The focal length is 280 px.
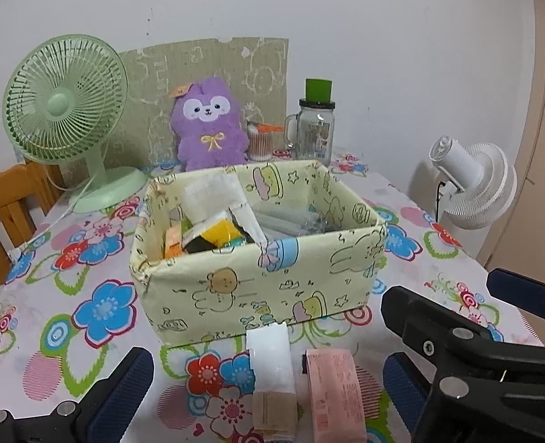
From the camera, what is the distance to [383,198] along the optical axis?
1.521 ft

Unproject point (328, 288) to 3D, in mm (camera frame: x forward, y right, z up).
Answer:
(218, 46, -53)

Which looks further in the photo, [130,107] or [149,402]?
[130,107]

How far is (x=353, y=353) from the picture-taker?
0.214 meters

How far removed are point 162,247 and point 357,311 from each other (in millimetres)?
198

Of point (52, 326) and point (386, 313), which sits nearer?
point (386, 313)

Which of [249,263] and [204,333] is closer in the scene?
[249,263]

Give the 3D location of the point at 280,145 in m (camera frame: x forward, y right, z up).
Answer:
(0.656, 0.019, 0.186)

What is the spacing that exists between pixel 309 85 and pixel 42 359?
591mm

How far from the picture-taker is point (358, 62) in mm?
596

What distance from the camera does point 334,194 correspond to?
27.9cm

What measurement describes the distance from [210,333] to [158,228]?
0.109m

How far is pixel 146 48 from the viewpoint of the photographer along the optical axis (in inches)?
18.24

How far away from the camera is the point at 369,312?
0.827 ft

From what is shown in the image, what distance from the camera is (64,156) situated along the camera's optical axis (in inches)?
13.67

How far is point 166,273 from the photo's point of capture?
6.32 inches

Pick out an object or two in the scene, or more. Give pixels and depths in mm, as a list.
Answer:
- purple plush toy [209, 127]: 488 mm
- pink packet [335, 401]: 167 mm
- white packet [272, 361]: 191 mm
- pale yellow box [263, 289]: 193 mm

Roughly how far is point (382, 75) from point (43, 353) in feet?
2.824
